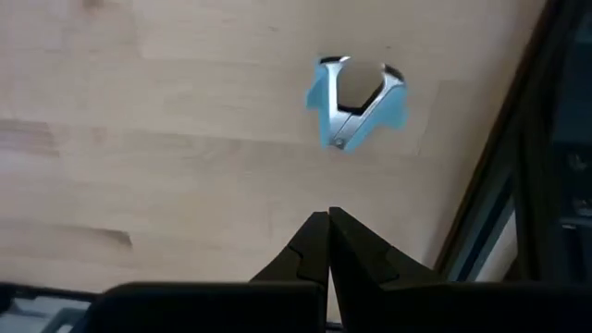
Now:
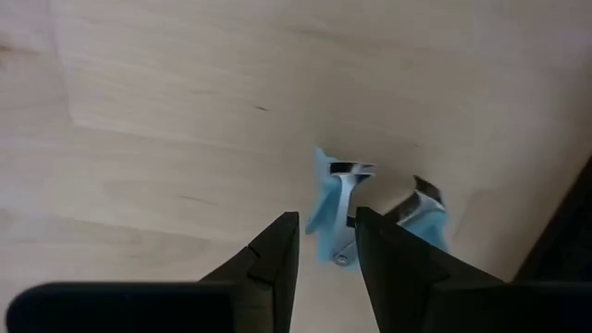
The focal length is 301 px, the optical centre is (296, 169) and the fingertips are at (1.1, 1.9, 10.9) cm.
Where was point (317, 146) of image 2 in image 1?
[316, 53]
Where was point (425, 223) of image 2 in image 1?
[391, 98]
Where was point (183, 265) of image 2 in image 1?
[226, 164]
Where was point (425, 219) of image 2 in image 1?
[391, 95]
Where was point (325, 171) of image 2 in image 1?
[317, 65]
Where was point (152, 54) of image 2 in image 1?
out of view
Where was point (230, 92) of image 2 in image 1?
[250, 19]
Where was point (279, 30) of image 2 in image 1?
out of view
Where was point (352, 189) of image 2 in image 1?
[336, 72]
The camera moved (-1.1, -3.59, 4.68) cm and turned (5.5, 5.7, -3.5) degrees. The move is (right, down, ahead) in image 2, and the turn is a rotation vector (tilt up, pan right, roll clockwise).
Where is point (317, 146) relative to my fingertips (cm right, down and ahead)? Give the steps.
Same point in image 1: (316, 53)
Lens distortion: small
With the camera's turn undone = (316, 53) rotated by (-5.5, -5.7, 3.5) degrees = (292, 86)
Parallax in y = 86 - 146 = -60 px
Pixels from centre = 86 - 169 = -83 px
Depth = (focal length * move down - pixels from centre * move ahead) / parallax = (301 * (-3.59) - (-83) * 4.68) / (-60) = (-1080.59 - (-388.44)) / (-60) = -692.15 / (-60) = 11.5 cm
Right of the camera = (x - centre x) * depth / focal length = (317 - 296) * 11.5 / 301 = 0.8 cm
Down from the camera = (y - centre y) * depth / focal length = (146 - 169) * 11.5 / 301 = -0.9 cm
Offset = (right, down, depth) - fingertips = (0.8, -0.9, 11.5) - (1.1, 1.9, 10.9) = (-0.3, -2.8, 0.6) cm
Would closing now pinch that exact spot? no
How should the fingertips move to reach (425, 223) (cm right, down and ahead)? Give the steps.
Same point in image 1: (391, 98)
Lens distortion: small
With the camera's turn undone = (391, 98) rotated by (-5.5, -5.7, 3.5) degrees = (361, 134)
Parallax in y = 134 - 223 = -89 px
Pixels from centre = 134 - 169 = -35 px
Depth = (focal length * move down - pixels from centre * move ahead) / parallax = (301 * (-3.59) - (-35) * 4.68) / (-89) = (-1080.59 - (-163.8)) / (-89) = -916.79 / (-89) = 10.3 cm
Right of the camera = (x - centre x) * depth / focal length = (425 - 296) * 10.3 / 301 = 4.4 cm
Down from the camera = (y - centre y) * depth / focal length = (223 - 169) * 10.3 / 301 = 1.8 cm
Offset = (right, down, depth) - fingertips = (4.4, 1.8, 10.3) - (1.1, 1.9, 10.9) = (3.3, -0.1, -0.6) cm
Would closing now pinch that exact spot? maybe
